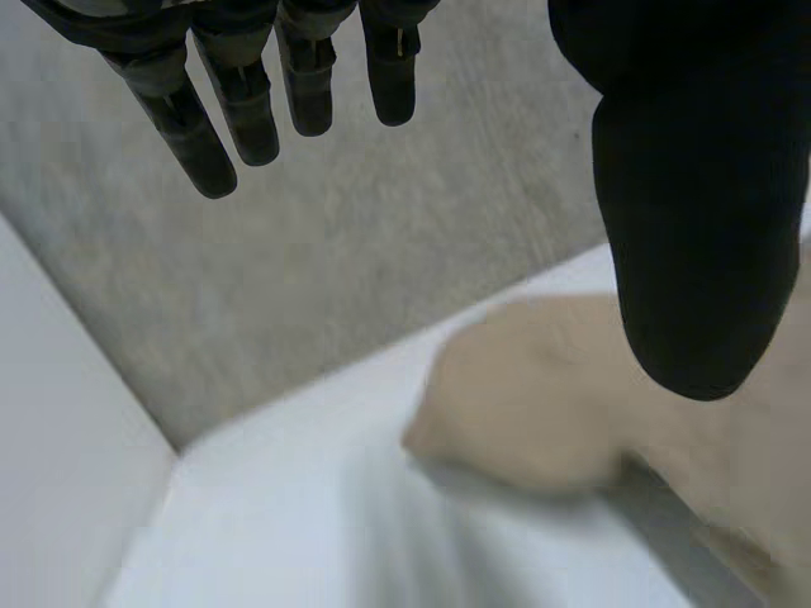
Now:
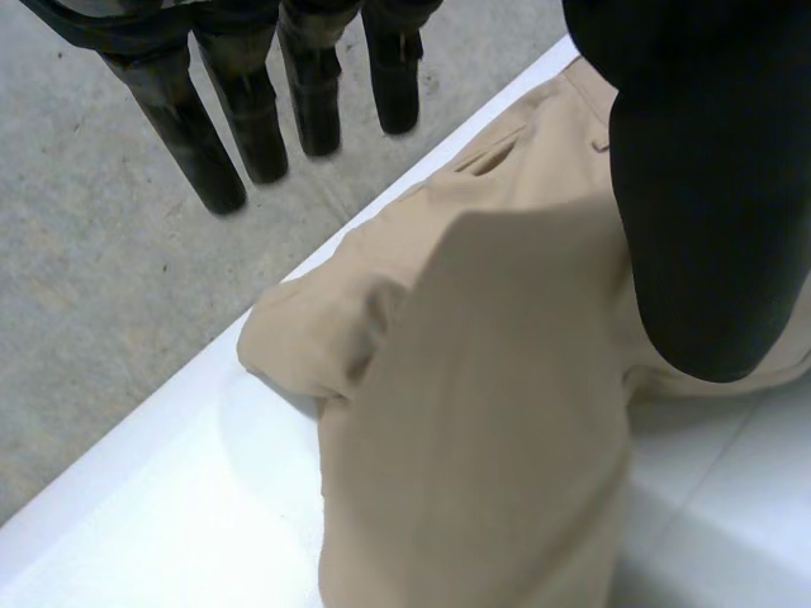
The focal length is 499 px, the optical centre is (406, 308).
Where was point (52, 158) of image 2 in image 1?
[328, 166]
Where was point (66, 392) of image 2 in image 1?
[277, 349]
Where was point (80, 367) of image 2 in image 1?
[293, 333]
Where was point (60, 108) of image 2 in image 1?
[346, 127]
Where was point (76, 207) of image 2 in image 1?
[332, 207]
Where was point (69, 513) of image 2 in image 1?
[263, 451]
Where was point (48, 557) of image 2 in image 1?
[248, 483]
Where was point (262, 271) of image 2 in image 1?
[455, 297]
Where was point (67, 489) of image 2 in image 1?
[260, 428]
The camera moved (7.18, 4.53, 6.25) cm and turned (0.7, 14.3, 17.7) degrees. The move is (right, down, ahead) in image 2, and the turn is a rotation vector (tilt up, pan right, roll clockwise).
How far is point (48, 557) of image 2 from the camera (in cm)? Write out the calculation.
Match in image 1: (248, 483)
Lens distortion: small
With the camera's turn undone = (248, 483) rotated by (-0.7, -14.3, -17.7) degrees = (169, 573)
Disparity in x = 169 - 48 = 121 px
Pixels from centre = 169 - 406 = -237 px
Depth = (focal length · move right - pixels from centre · move ahead) / disparity = (499 · 7.18 - (-237) · 6.25) / 121 = (3582.82 - (-1481.25)) / 121 = 5064.07 / 121 = 41.9 cm
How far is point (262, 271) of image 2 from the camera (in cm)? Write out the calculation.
Match in image 1: (455, 297)
Lens distortion: small
With the camera's turn undone = (455, 297) rotated by (-0.7, -14.3, -17.7) degrees = (327, 308)
Disparity in x = 327 - 262 = 65 px
Pixels from centre = 327 - 406 = -79 px
Depth = (focal length · move right - pixels from centre · move ahead) / disparity = (499 · 7.18 - (-79) · 6.25) / 65 = (3582.82 - (-493.75)) / 65 = 4076.57 / 65 = 62.7 cm
